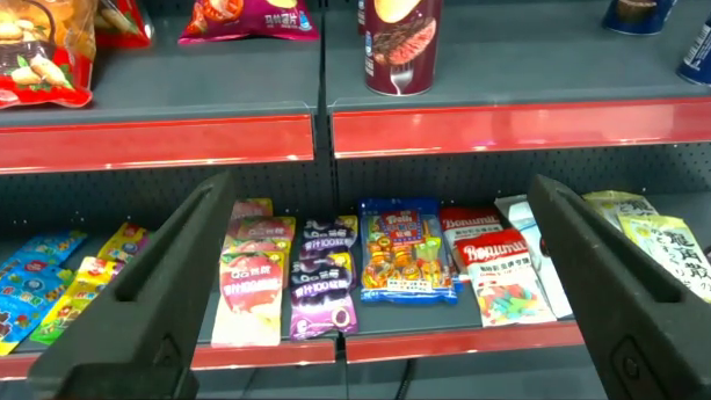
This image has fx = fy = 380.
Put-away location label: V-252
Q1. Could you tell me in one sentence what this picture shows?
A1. Two dark gripper fingers reach toward store-style shelves with red edges that hold colourful snack and sweet packets.

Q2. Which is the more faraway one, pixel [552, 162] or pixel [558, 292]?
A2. Pixel [552, 162].

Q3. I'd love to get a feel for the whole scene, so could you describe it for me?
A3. Dark grey shelves with red front edges hold packaged snacks, with bright packets of sweets lying along the lower shelf. The upper shelf has some bags on the left, a dark red can in the middle and blue cans on the right. Two dark gripper fingers come in from the bottom corners of the view.

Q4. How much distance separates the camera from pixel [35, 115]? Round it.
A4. 34cm.

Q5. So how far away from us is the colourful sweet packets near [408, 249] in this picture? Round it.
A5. 69cm.

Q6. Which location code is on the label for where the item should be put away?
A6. The location code is V-252.

